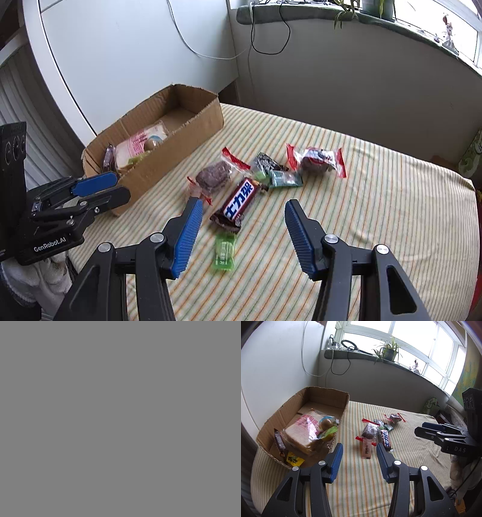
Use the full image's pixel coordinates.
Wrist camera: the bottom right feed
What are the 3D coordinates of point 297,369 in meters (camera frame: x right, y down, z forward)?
(-0.293, -0.243, 0.315)

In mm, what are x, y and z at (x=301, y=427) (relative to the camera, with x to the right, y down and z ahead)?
(-130, 13, 179)

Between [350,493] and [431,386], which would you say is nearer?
[350,493]

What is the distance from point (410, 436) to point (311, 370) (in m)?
0.646

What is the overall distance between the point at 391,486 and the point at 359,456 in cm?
10.3

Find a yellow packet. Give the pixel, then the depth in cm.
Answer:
[294,459], 14.3 cm

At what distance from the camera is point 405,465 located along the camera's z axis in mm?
68

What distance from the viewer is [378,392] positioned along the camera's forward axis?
29.22 inches

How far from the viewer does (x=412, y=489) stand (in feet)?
0.514

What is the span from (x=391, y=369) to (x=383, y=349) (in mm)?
173

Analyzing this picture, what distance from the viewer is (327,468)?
71 mm

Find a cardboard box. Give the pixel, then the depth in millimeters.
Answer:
(325, 394), 299 millimeters

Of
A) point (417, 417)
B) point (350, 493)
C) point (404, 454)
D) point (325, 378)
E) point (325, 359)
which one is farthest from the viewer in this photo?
point (325, 378)

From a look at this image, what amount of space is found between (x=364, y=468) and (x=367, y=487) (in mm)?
45

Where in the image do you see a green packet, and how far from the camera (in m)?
(430, 405), 0.769 m

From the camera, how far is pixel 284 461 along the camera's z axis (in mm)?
135

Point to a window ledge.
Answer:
[361,355]

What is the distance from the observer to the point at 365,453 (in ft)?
0.689

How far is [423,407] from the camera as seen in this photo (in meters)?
0.868

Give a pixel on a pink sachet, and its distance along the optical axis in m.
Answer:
(366,450), 0.211 m

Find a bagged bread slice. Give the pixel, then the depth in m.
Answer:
(303,429), 0.176 m

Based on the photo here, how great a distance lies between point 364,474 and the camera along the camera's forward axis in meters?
0.176

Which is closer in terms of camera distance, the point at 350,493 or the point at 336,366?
the point at 350,493
